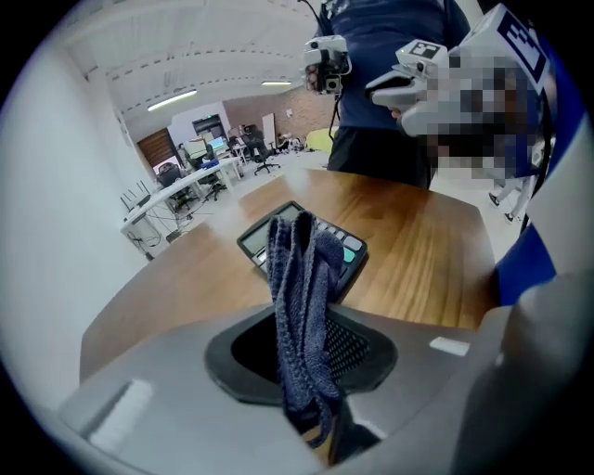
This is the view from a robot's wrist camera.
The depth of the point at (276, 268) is 3.5 inches.
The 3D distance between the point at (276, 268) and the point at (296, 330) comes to 1.6 inches.
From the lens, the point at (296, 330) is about 3.0 inches away.
